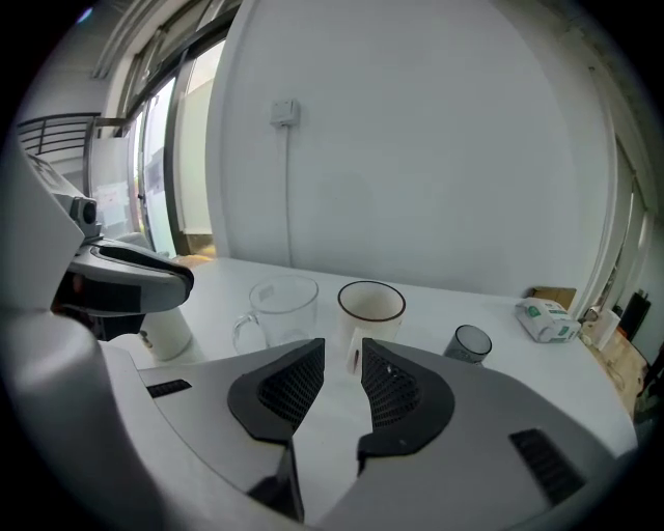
The depth of the spot at pixel [336, 369] is 18.2 centimetres.
The spot at pixel [200, 249] has a depth from the camera of 110.7 centimetres.
The camera sees the spot at pixel [273, 133] at a depth of 40.7 centimetres.
The distance between the lens and the spot at pixel [404, 177] is 39.9 centimetres.
By my estimate, the spot at pixel [238, 315] is 27.7 centimetres from the camera.
The spot at pixel [316, 247] sits 53.3 centimetres from the camera.
The range from the camera to the spot at pixel [284, 217] is 51.1 centimetres.
